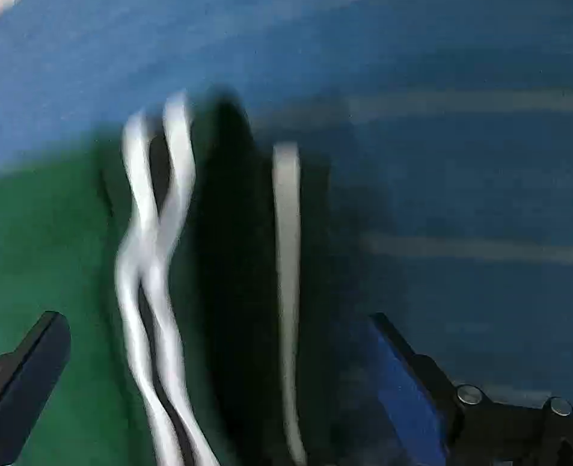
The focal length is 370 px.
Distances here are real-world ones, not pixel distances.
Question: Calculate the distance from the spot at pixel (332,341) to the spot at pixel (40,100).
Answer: 0.427 meters

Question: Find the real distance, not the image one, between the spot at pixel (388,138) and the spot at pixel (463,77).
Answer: 0.057 meters

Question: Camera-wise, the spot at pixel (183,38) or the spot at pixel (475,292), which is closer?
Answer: the spot at pixel (475,292)

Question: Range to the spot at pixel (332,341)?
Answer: 0.223 meters

